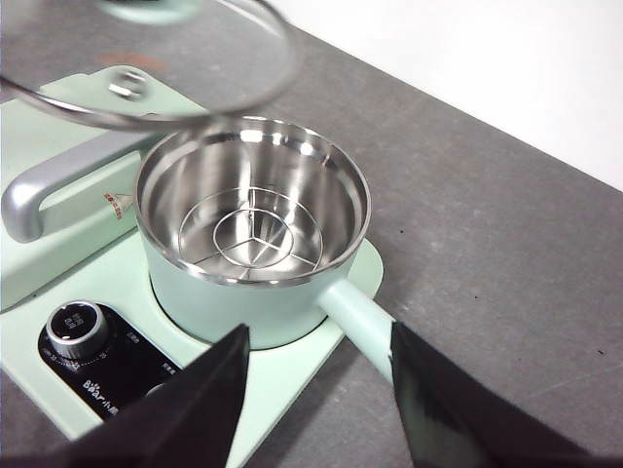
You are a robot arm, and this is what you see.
Tell me the distance between the camera and the surface at [458, 302]. No need to be exact. Answer in a sentence.
The depth of the surface at [458, 302] is 44cm.
The surface at [314, 312] and the surface at [492, 215]: how much farther off is the second one? No need to be exact. Answer in a sentence.
With the surface at [314, 312] set to zero depth, the surface at [492, 215] sits at 24cm.
Between the surface at [458, 302] and the surface at [395, 192], what's the distance? No need to be exact. Answer in a sentence.
The surface at [458, 302] and the surface at [395, 192] sit about 16cm from each other.
Of the surface at [545, 408] and the surface at [395, 192], which has the smaller depth? Answer in a sentence.
Checking the surface at [545, 408] against the surface at [395, 192], the one with less depth is the surface at [545, 408].
How far away does the surface at [244, 84] sit from the point where this was shot? No need to be exact. Answer in a sentence.
The scene depth at the surface at [244, 84] is 63cm.
Give the depth of the surface at [522, 169] relative to the camera. No need to be exact. Answer in a sentence.
From where the picture was taken, the surface at [522, 169] is about 61cm away.
what's the real distance the surface at [314, 312] to the surface at [545, 408]
No need to be exact. Answer in a sentence.
Taking depth into account, the surface at [314, 312] and the surface at [545, 408] are 24cm apart.
